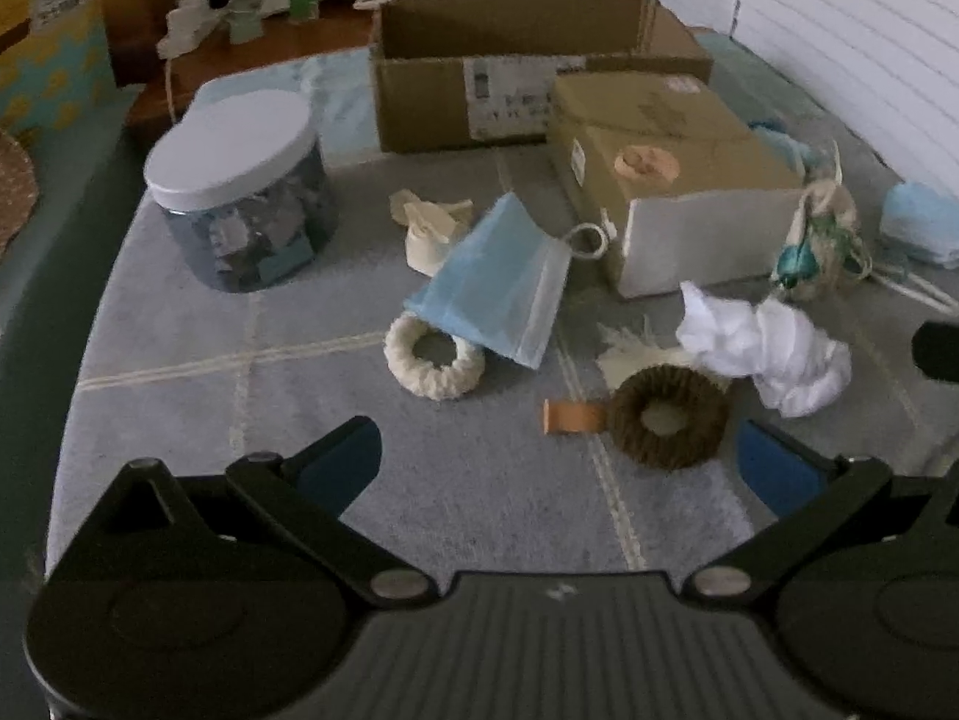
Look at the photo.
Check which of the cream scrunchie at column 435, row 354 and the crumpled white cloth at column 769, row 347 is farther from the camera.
cream scrunchie
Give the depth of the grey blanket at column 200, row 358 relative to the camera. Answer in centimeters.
22.5
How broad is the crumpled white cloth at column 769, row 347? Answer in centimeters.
3.4
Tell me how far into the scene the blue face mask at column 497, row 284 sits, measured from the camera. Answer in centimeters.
22.2
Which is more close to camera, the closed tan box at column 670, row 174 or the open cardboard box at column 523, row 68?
closed tan box
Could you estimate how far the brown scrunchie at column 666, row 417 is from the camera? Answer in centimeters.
21.5
